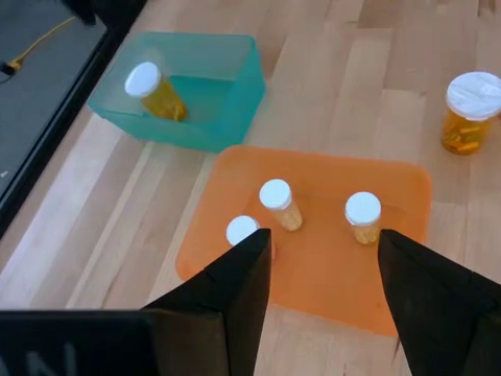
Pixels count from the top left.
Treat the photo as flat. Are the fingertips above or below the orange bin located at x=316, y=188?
below
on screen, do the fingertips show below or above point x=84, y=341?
above
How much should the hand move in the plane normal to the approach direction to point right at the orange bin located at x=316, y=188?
0.013 metres right, then 0.056 metres down
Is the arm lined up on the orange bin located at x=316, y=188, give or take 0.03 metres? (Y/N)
N
